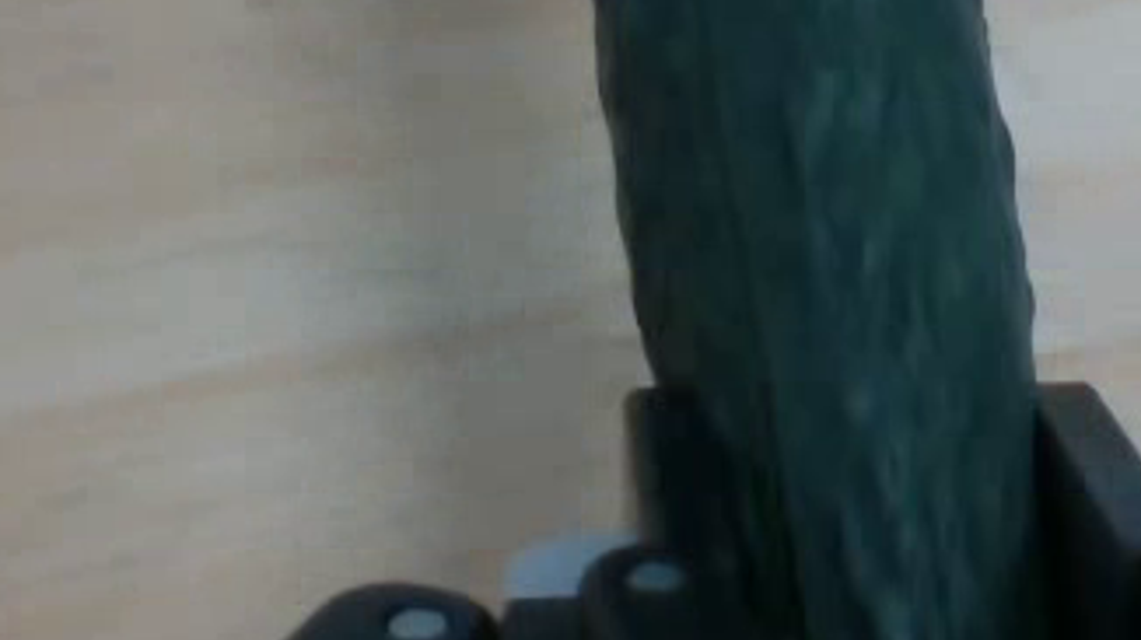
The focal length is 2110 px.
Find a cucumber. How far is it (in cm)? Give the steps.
Pixel: (810, 127)
Endpoints: (615, 156), (1000, 104)
Span in pixels = sqrt((1000 - 615)^2 + (156 - 104)^2) = 388 px
Real span ≈ 3.3 cm
Distance = focal length * real span / span in pixels = 2110 * 3.3 / 388 = 17.9 cm
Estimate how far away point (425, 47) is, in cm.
30.2
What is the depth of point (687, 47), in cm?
17.9
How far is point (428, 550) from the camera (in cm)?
27.5
